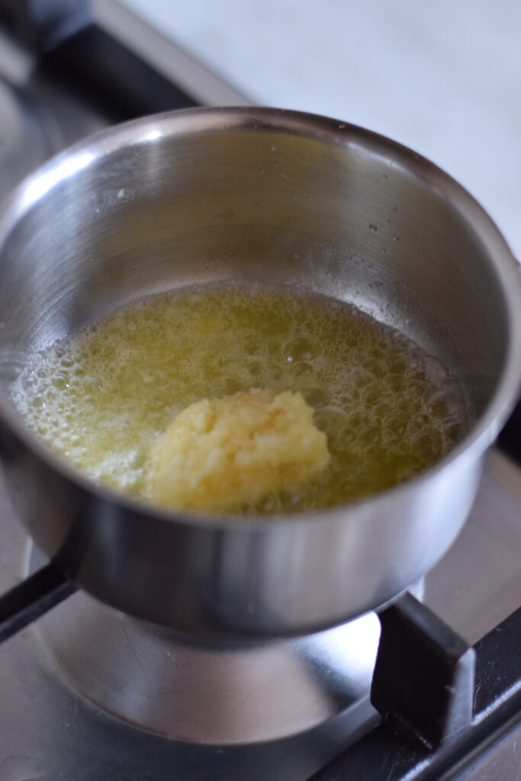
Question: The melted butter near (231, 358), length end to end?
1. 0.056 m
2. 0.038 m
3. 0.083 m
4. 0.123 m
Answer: 4. 0.123 m

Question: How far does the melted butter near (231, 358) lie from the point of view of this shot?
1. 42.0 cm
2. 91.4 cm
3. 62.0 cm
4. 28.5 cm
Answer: 1. 42.0 cm

